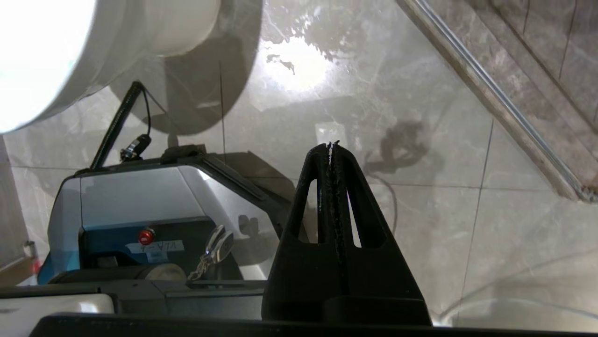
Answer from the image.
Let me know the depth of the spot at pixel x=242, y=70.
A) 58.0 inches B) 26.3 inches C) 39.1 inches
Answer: B
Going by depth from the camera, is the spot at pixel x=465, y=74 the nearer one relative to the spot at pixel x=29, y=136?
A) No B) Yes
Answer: B
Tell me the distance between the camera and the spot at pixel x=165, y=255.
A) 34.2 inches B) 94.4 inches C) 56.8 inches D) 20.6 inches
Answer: D
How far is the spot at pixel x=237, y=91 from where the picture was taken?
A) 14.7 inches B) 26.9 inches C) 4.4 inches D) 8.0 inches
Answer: B
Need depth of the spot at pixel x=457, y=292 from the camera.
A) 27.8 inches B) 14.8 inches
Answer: A
